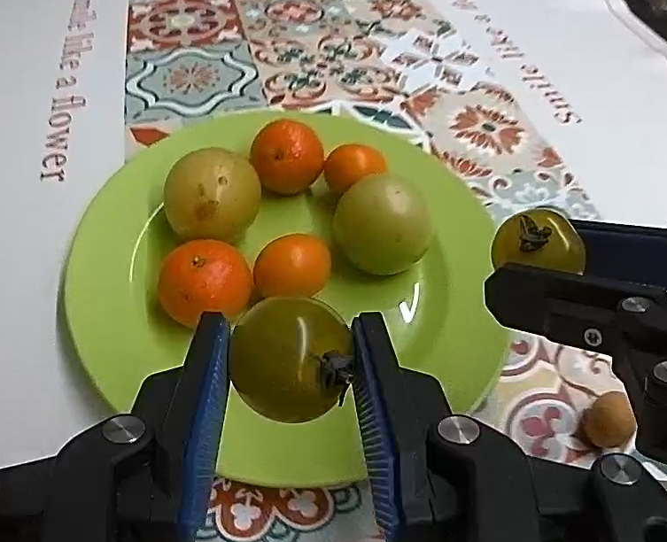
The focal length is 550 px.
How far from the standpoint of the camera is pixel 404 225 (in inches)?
10.05

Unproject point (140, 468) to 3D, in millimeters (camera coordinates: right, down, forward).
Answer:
(-29, 32, 78)

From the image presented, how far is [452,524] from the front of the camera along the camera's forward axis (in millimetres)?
73

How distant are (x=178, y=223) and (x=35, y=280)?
0.09 m

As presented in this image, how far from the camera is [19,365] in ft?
0.75

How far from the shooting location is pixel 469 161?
34.7 centimetres

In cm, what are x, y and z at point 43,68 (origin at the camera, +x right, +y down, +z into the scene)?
(-22.9, -15.5, 36.5)

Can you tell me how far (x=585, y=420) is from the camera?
0.800 ft

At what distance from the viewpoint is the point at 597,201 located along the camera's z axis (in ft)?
1.11

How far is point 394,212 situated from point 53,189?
20.2cm

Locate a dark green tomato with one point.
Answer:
(291, 355)

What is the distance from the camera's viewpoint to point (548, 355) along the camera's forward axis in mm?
265

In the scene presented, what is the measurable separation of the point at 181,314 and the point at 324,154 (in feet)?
0.44

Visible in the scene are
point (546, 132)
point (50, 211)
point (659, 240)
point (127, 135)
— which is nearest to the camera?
point (659, 240)

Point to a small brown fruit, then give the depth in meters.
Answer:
(609, 419), 0.223 meters

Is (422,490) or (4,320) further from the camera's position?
(4,320)

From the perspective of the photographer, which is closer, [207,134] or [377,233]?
[377,233]

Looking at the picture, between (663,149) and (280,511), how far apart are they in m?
0.40

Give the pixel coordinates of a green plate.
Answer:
(120,281)

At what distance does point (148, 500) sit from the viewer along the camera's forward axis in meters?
0.07
